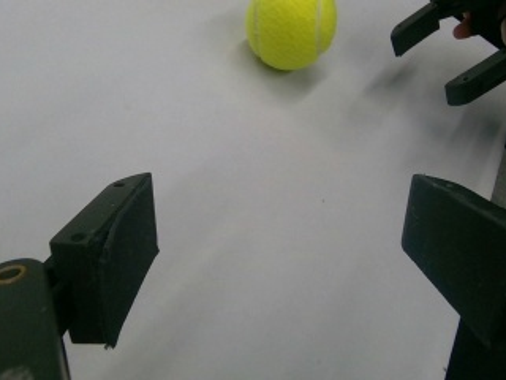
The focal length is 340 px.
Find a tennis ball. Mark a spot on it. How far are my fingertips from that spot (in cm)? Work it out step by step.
Where the fingertips would meet: at (275, 196), depth ≈ 11.2 cm
Tennis ball: at (290, 26), depth ≈ 22.9 cm
Forward = object depth − fingertip depth = 22.9 − 11.2 = 11.7 cm
Right of the fingertips ≈ 2.0 cm
Down from the fingertips ≈ -11.2 cm
Total distance = √(forward² + right² + down²) = √(11.7² + 2.0² + (-11.2)²) = 16.3 cm
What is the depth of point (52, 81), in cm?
21.0
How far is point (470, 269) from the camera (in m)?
0.08
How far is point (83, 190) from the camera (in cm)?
18.5
